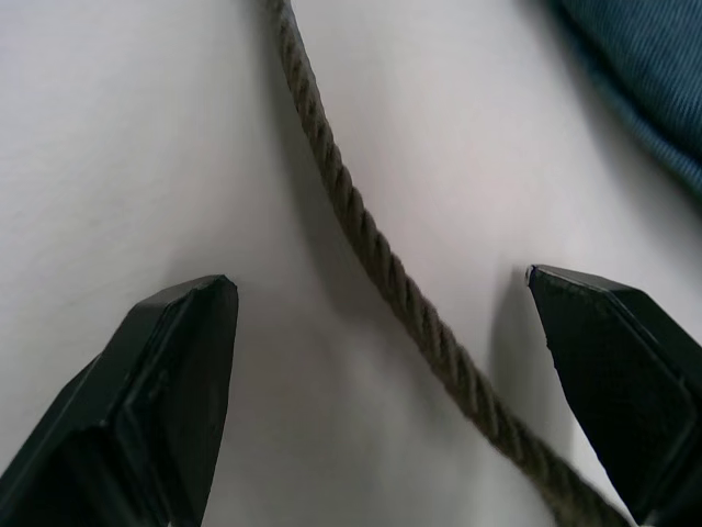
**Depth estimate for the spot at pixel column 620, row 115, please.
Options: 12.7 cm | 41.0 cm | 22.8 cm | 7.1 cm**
12.7 cm

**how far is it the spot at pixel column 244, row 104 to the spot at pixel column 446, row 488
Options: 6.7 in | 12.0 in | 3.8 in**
3.8 in

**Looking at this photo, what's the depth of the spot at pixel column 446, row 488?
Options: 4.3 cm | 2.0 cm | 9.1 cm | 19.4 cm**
9.1 cm

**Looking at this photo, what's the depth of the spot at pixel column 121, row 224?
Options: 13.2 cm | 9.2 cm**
9.2 cm

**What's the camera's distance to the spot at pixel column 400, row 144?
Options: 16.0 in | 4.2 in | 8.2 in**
4.2 in

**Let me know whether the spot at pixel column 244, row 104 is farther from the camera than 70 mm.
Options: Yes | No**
Yes

